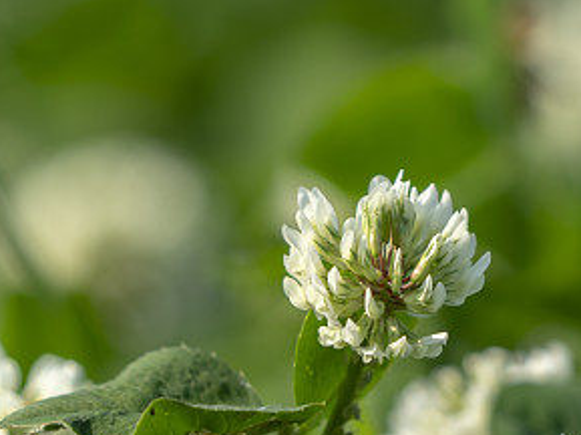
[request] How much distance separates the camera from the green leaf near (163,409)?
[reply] 230 millimeters
